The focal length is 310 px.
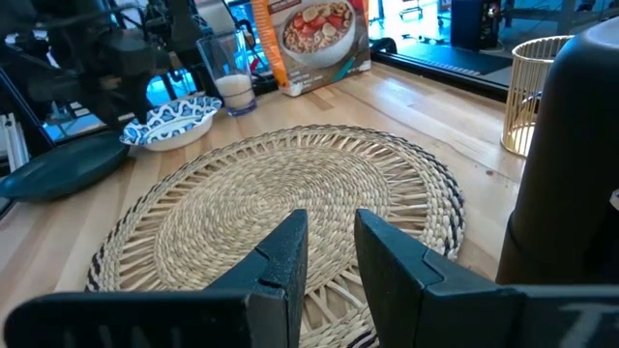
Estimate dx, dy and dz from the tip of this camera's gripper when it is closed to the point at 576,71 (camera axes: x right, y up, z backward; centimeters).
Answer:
(9.0, 5.6, -0.4)

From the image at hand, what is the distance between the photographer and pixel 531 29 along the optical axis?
2788 mm

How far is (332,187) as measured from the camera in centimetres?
34.3

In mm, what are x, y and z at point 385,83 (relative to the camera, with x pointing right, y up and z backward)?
(152, 170, -586)

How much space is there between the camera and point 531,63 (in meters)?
0.287

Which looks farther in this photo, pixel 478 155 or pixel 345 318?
pixel 478 155

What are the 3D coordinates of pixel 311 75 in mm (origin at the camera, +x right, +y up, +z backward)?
(14, 198, -628)

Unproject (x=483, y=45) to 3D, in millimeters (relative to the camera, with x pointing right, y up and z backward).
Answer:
(1523, 1094, -2633)

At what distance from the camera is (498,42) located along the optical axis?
269.6 centimetres

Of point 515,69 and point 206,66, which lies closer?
point 515,69

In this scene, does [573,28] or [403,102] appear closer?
[403,102]

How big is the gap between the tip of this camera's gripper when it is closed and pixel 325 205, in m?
0.209

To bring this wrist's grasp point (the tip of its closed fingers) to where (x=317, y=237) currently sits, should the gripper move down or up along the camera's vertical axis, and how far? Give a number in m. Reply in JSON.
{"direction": "down", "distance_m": 0.038}

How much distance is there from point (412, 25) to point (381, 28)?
35.6 centimetres

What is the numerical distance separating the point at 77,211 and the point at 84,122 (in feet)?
1.154

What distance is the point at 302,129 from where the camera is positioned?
49.1 cm

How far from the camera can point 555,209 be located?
0.132m

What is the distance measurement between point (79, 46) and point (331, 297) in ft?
1.392

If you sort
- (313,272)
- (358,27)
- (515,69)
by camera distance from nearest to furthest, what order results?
1. (313,272)
2. (515,69)
3. (358,27)

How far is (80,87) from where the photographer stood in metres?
0.390

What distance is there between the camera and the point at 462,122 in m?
0.405

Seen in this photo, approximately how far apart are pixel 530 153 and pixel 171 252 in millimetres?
302

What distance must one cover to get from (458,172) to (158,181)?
1.295 feet

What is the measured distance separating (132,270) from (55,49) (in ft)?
1.034

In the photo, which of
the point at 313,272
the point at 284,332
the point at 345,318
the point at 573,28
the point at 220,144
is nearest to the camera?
the point at 284,332

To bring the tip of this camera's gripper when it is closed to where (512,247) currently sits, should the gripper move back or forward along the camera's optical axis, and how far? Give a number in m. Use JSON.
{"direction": "forward", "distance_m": 0.056}

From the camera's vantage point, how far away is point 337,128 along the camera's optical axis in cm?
46.6
